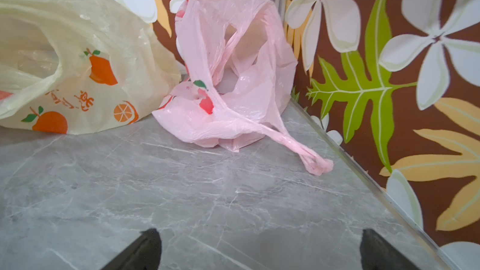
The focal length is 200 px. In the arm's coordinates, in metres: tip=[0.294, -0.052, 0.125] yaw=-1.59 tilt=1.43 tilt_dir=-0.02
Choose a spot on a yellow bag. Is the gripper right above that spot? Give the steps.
Yellow bag: at (63, 62)
Where the gripper would land: below the image
Offset right in the image ≈ -0.209 m
Offset up in the image ≈ 0.160 m
Image right, in the arm's axes = (cos(yaw), sin(yaw)) = (cos(-1.59), sin(-1.59)) = (-0.019, -1.000)
Image up, in the arm's axes = (-sin(yaw), cos(yaw)) = (1.000, -0.019)
Move = offset right · image right + offset up · image up = -0.209 · (-0.019, -1.000) + 0.160 · (1.000, -0.019) = (0.164, 0.206) m
Goal = tip + move = (0.294, -0.052) + (0.164, 0.206) = (0.458, 0.154) m
Length of the move = √(0.164² + 0.206²) = 0.263 m
Lined up (within 0.02 m)? 0.263 ≥ 0.02, so no
